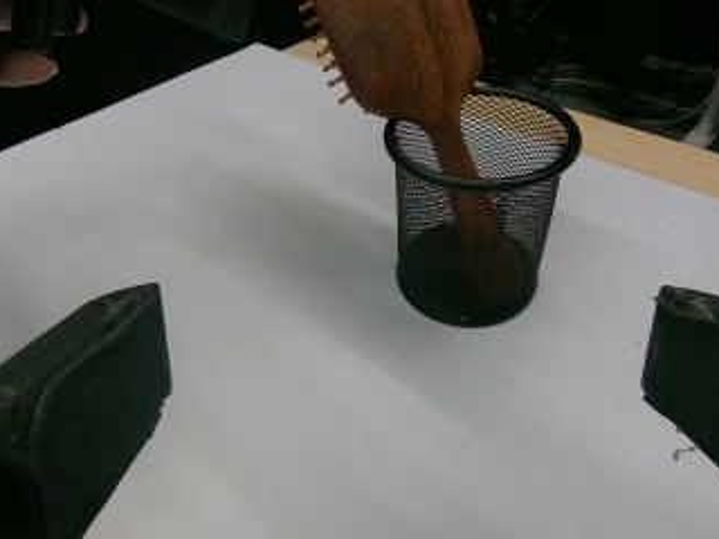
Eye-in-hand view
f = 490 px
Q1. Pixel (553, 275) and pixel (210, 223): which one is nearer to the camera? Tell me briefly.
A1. The nearer one is pixel (553, 275).

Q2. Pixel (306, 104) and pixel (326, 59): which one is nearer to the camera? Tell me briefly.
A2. The nearer one is pixel (306, 104).

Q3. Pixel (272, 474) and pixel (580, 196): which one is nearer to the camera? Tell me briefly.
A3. The nearer one is pixel (272, 474).

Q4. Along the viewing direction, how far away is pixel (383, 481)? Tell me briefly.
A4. Its depth is about 21.4 cm.

